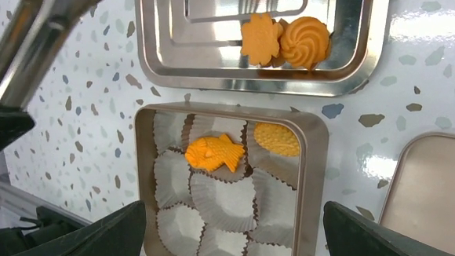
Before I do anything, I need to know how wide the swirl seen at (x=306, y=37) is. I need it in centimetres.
3.9cm
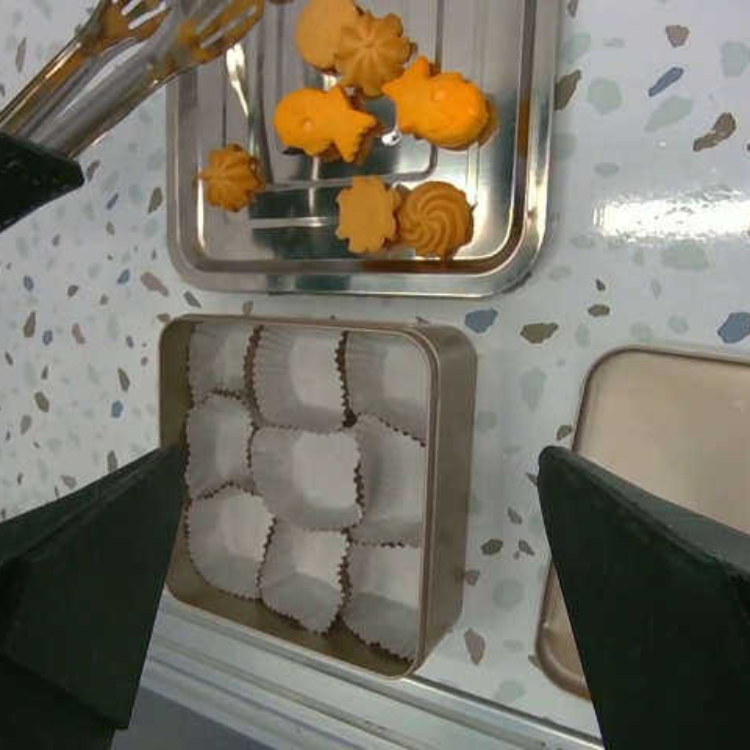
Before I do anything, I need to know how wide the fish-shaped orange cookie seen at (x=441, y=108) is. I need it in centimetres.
3.5cm
